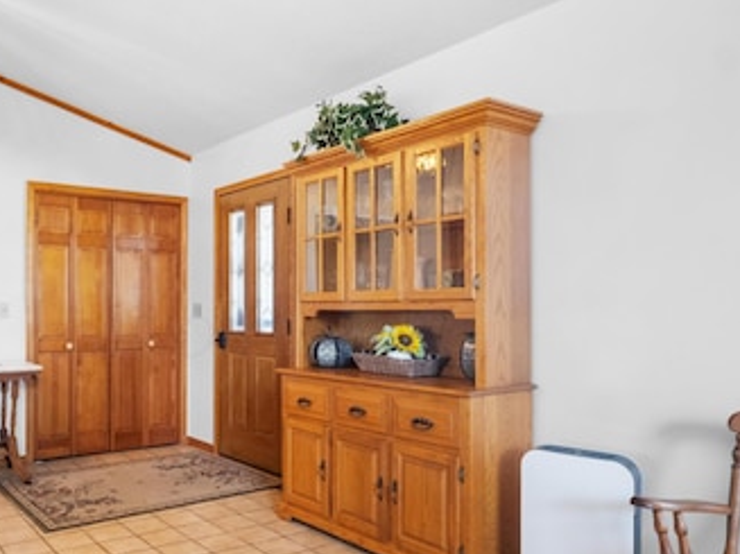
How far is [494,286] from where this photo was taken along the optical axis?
125 inches

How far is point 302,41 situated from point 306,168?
701mm

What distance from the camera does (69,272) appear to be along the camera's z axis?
5.17 m

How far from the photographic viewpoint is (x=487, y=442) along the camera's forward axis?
9.96 ft

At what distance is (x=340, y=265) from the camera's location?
3.79 meters

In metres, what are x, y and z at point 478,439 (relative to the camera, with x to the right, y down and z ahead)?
(0.45, 0.72, 2.99)

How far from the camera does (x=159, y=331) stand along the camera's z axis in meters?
5.68

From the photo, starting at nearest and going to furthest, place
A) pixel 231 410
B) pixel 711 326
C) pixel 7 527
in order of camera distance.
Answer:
pixel 711 326
pixel 7 527
pixel 231 410

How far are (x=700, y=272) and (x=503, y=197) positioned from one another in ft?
2.70

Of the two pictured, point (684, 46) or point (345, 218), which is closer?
point (684, 46)

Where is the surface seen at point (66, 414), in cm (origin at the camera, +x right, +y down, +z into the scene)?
(-250, 114, 507)

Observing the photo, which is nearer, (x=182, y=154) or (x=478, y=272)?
(x=478, y=272)

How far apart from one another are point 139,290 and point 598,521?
4134 millimetres

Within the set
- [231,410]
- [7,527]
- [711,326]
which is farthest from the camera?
[231,410]

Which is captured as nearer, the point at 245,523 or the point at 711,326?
the point at 711,326

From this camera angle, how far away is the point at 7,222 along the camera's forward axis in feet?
15.8

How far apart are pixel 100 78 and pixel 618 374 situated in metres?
3.83

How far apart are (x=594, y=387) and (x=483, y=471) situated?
610 millimetres

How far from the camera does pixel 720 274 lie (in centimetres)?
283

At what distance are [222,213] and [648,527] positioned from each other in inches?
149

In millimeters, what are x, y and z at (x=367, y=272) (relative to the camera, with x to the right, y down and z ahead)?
(-37, -15, 3665)

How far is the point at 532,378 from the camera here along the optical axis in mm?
3332

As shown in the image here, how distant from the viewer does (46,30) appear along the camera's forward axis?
410 cm
